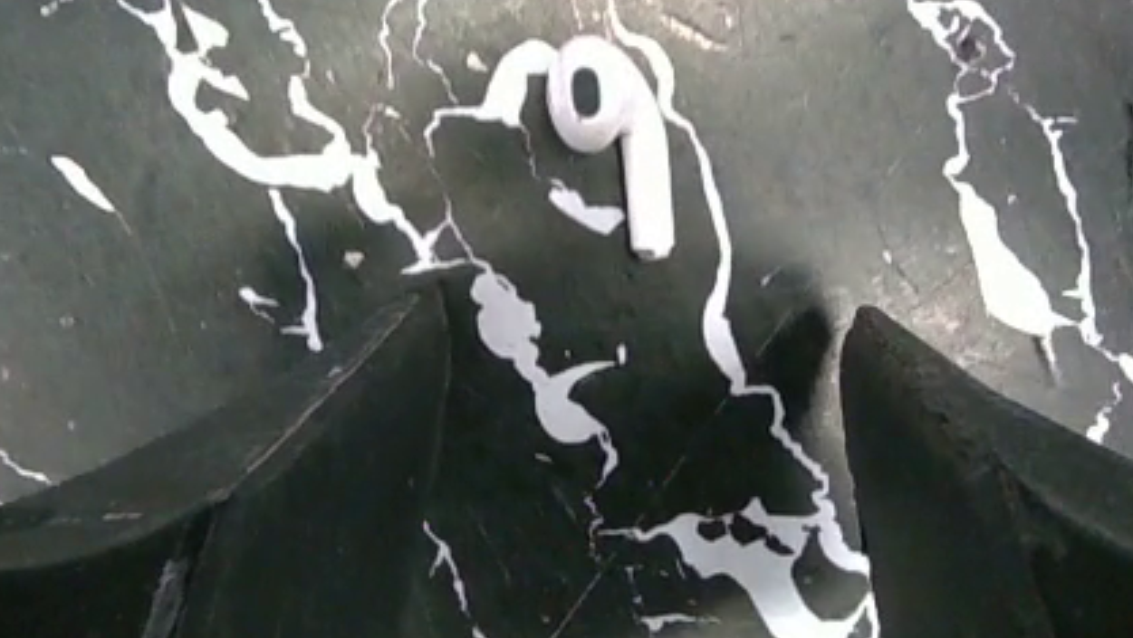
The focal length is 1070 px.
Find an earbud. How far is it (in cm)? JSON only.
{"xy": [601, 96], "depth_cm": 14.7}
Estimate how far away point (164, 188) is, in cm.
14.7
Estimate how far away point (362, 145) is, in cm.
15.0
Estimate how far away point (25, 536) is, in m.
0.064
